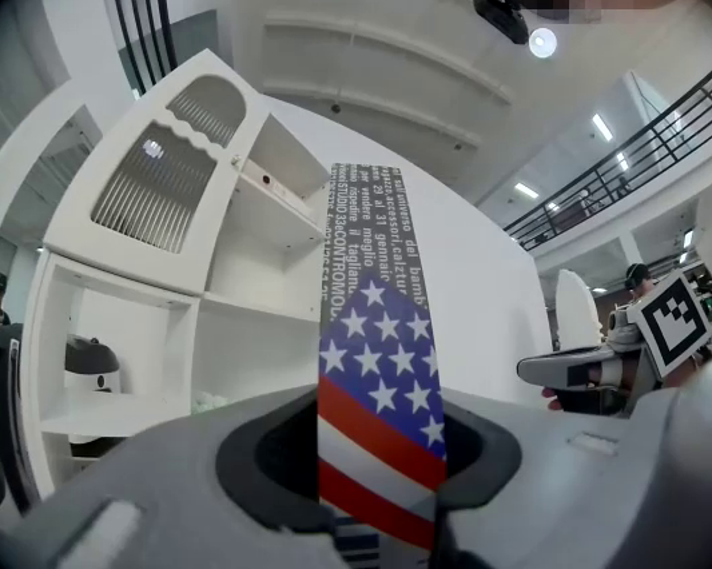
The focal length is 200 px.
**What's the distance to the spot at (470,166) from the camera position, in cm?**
Roughly 448.9cm.

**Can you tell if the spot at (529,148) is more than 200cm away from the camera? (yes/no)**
yes

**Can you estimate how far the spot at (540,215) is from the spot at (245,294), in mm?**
Best guess: 5342mm.

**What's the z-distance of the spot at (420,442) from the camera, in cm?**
It's about 6.3cm away.

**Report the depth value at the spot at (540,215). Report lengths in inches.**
Close to 130.7in.

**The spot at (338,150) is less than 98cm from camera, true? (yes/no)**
no

